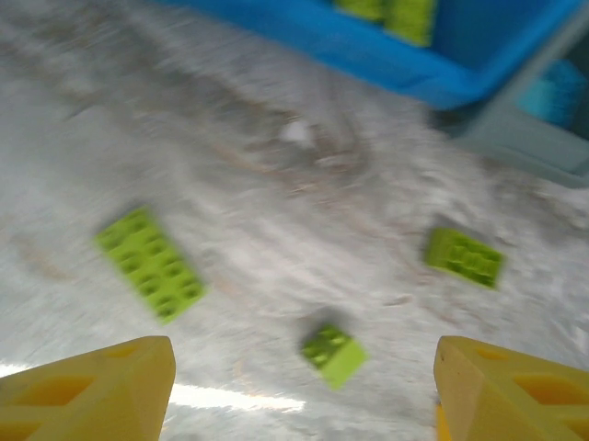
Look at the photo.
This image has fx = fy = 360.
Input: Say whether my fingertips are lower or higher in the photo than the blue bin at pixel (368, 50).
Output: lower
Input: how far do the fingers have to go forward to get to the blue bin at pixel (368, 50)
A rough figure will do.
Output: 16 centimeters
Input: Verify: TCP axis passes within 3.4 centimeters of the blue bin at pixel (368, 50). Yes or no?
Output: no
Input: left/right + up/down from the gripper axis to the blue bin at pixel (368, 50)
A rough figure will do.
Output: right: 4 centimeters and up: 7 centimeters
